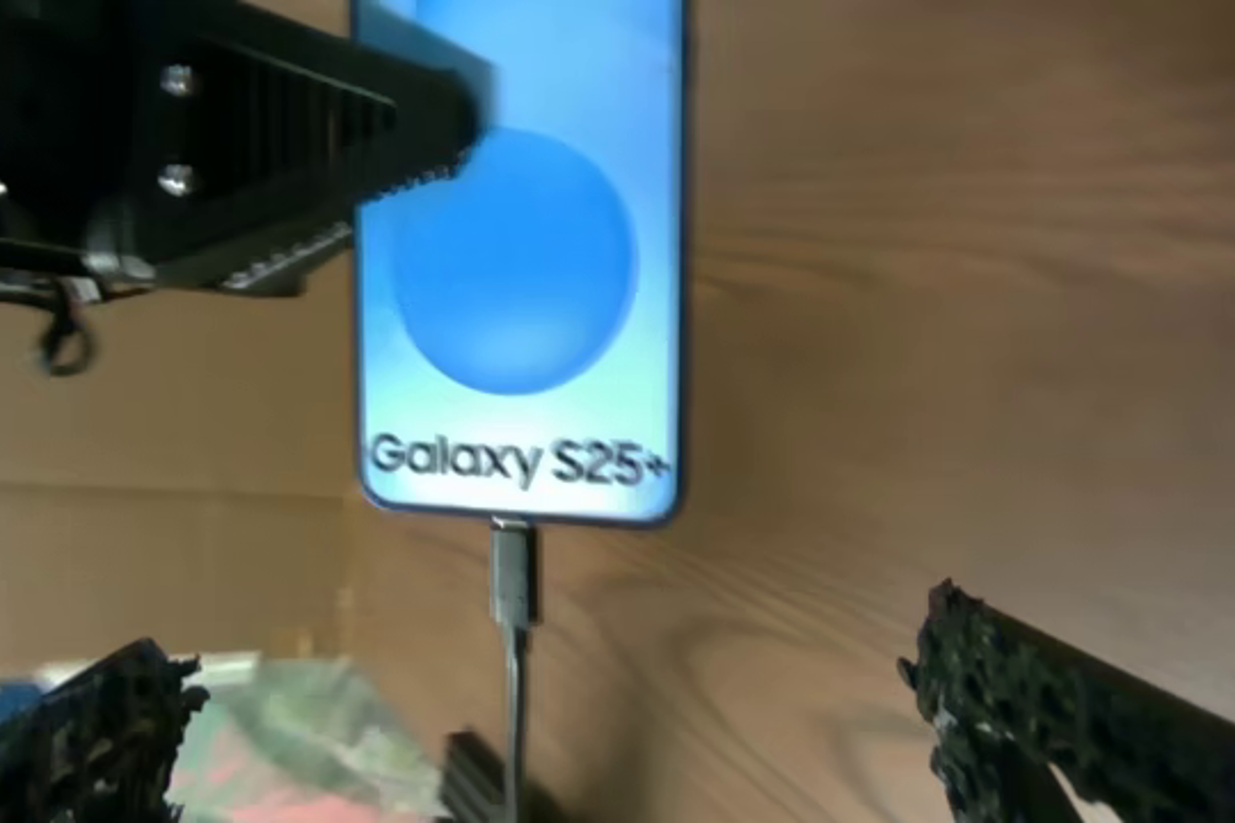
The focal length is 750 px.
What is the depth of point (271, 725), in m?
0.957
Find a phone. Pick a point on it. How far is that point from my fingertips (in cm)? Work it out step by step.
Where the fingertips would meet: pixel (518, 680), depth ≈ 9.5 cm
Phone: pixel (518, 289), depth ≈ 15.8 cm
Forward = object depth - fingertip depth = 15.8 - 9.5 = 6.3 cm
Right of the fingertips ≈ 0.0 cm
Down from the fingertips ≈ -6.0 cm
Total distance = √(forward² + right² + down²) = √(6.3² + 0.0² + (-6.0)²) = 8.7 cm
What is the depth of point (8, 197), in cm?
14.9
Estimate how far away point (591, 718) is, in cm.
51.4
